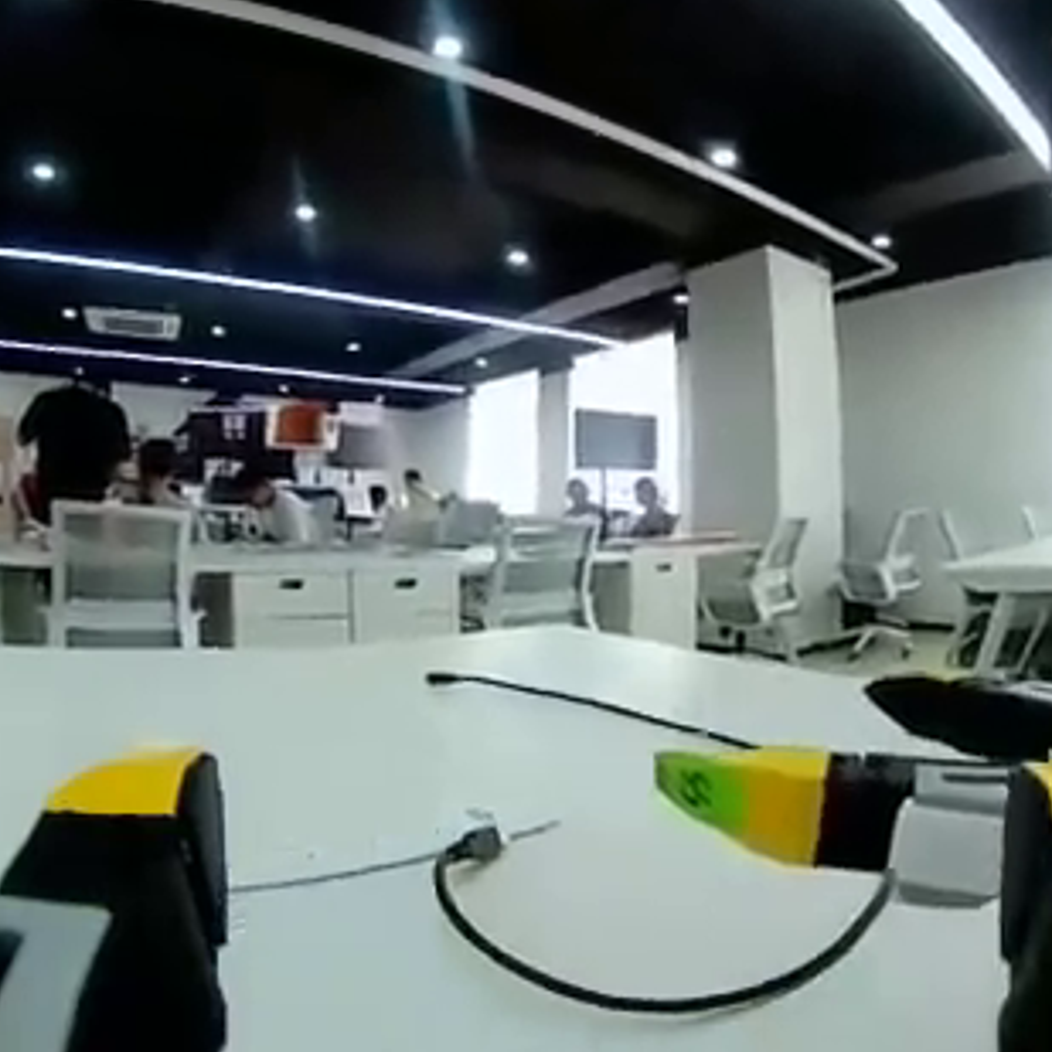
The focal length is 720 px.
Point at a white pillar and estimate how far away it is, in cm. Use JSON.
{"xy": [760, 304], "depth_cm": 454.9}
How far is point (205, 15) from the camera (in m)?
2.409
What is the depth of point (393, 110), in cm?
336.6
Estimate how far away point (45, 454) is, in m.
2.318
